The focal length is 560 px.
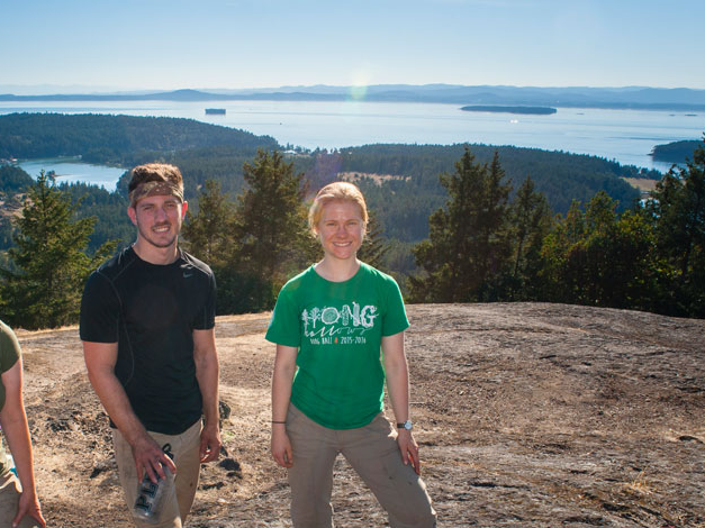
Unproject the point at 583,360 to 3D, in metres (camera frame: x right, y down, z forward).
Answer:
(4.06, 1.74, 11.00)

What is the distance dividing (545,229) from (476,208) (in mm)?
13789

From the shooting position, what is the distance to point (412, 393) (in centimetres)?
936

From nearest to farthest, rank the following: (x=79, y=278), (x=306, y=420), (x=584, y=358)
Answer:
(x=306, y=420) → (x=584, y=358) → (x=79, y=278)

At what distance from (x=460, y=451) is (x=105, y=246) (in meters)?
34.1

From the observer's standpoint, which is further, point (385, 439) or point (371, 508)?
point (371, 508)

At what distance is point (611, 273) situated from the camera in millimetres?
36533

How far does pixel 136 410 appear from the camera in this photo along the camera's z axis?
3.24m

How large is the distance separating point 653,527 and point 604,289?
34.2 metres

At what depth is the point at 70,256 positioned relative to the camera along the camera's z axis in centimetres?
3153

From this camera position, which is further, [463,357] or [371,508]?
[463,357]

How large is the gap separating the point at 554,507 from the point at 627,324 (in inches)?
390

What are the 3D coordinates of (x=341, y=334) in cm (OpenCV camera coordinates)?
(-9, 43, 347)

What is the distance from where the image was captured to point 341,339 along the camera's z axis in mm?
3466

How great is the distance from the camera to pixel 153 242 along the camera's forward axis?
3126 millimetres

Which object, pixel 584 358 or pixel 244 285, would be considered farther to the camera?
pixel 244 285

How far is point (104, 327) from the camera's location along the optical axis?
3.00 meters

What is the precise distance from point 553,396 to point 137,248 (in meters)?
7.87

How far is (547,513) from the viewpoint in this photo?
5044 millimetres

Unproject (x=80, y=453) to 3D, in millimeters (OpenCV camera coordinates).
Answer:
(-3369, 2348, 6504)

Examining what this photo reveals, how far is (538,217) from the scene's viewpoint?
49.4 metres

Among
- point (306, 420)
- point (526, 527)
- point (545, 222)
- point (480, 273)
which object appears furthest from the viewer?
point (545, 222)

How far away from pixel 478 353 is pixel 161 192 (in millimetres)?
9282
